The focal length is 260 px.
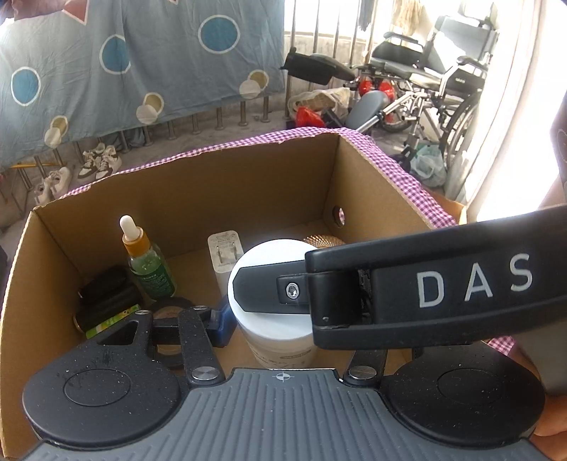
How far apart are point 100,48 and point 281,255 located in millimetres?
1368

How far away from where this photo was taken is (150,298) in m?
0.220

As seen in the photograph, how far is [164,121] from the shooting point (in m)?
1.214

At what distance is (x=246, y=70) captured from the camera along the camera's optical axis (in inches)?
46.77

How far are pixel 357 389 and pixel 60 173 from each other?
1.580 meters

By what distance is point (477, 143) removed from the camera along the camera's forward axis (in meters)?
0.834

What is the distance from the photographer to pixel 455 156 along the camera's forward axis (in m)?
0.999

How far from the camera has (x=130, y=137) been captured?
1210 millimetres

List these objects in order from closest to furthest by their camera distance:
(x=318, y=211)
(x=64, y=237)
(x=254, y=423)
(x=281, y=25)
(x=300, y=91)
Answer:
(x=254, y=423) < (x=64, y=237) < (x=318, y=211) < (x=281, y=25) < (x=300, y=91)

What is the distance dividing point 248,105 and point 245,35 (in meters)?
0.432

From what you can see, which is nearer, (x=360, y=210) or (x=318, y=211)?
(x=360, y=210)

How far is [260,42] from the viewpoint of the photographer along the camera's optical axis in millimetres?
1099

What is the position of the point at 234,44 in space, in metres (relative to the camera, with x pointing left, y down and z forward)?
(0.251, -0.938, 1.063)

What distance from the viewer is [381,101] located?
842mm

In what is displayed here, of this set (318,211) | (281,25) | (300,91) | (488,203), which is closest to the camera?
(318,211)

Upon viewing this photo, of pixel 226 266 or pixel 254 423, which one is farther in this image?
pixel 226 266

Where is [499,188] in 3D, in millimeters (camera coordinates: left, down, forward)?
(-857, -180, 794)

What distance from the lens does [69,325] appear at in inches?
6.71

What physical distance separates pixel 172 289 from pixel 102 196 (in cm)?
10.5

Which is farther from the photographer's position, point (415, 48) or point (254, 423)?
point (415, 48)

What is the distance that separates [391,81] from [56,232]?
146.6 cm

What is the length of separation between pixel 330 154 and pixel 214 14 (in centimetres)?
122.6

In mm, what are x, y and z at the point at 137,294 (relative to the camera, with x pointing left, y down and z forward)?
(137, 56, 214)
